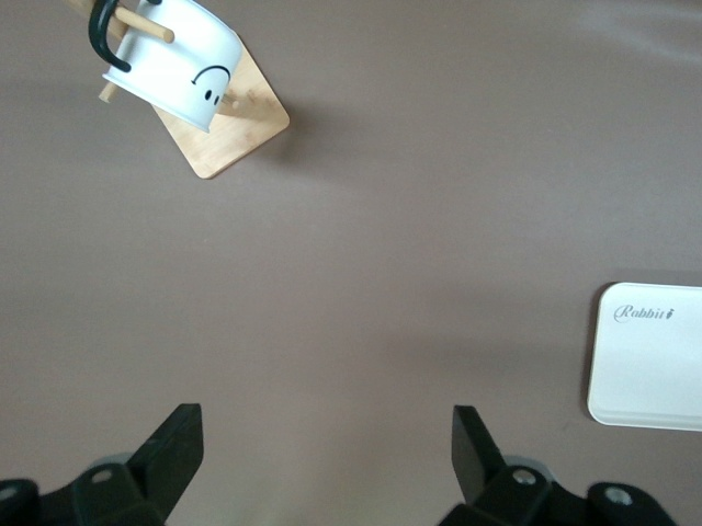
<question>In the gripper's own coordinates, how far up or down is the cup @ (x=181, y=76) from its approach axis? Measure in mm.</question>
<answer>In the gripper's own frame, the vertical correction needed to align with the cup @ (x=181, y=76) is 203 millimeters up.</answer>
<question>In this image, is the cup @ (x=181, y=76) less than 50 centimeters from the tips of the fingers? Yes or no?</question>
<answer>Yes.</answer>
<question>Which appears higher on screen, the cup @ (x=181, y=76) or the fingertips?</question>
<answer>The cup @ (x=181, y=76) is higher in the shot.</answer>
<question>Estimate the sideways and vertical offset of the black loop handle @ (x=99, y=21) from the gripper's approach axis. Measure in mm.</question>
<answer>The alignment correction needed for the black loop handle @ (x=99, y=21) in gripper coordinates is 176 millimeters left and 228 millimeters up.</answer>
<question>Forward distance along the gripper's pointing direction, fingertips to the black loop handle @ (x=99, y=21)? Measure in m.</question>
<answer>The forward distance from the fingertips along the gripper's pointing direction to the black loop handle @ (x=99, y=21) is 0.16 meters.</answer>
